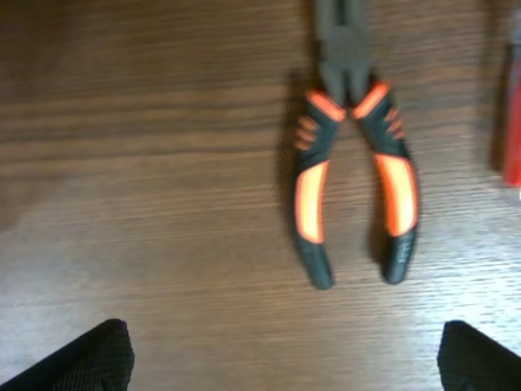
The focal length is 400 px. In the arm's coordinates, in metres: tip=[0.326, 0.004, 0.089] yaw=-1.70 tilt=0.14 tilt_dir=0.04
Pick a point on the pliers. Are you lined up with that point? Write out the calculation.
Pliers: at (355, 93)
Going straight down, the gripper lands at: (288, 217)
Gap right in the image ≈ 0.026 m
Gap up in the image ≈ 0.054 m
Image right, in the arm's axes = (cos(yaw), sin(yaw)) = (cos(-1.70), sin(-1.70)) = (-0.129, -0.992)
Image up, in the arm's axes = (-sin(yaw), cos(yaw)) = (0.992, -0.129)
Move = gap right · image right + gap up · image up = 0.026 · (-0.129, -0.992) + 0.054 · (0.992, -0.129) = (0.050, -0.033) m
Target = tip + move = (0.326, 0.004) + (0.050, -0.033) = (0.376, -0.029) m
Length of the move = √(0.050² + (-0.033)²) = 0.060 m
Lined up (within 0.02 m)? 0.060 ≥ 0.02, so no
